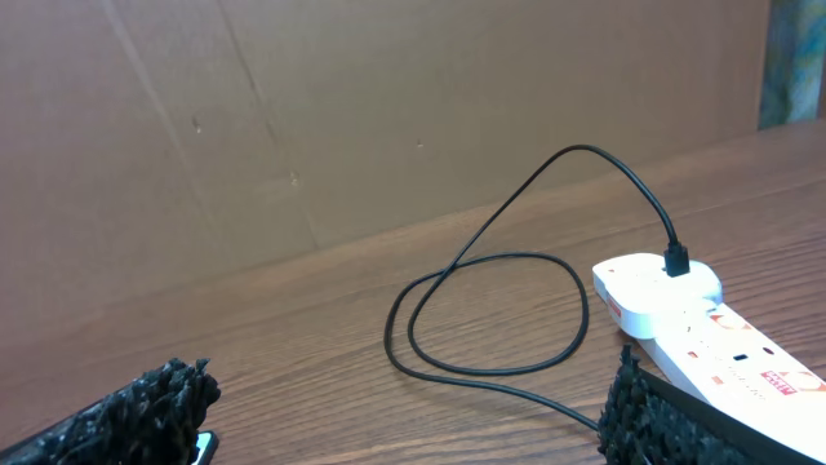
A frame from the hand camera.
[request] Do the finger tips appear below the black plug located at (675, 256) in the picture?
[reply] Yes.
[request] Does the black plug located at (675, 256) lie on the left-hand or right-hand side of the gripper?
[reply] The black plug located at (675, 256)? right.
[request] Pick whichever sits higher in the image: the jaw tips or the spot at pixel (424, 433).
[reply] The jaw tips are higher in the image.
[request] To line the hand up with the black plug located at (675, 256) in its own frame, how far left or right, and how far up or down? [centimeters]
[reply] Move the gripper 18cm right and 6cm down.
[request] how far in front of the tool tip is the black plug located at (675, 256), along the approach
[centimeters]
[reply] About 18cm.
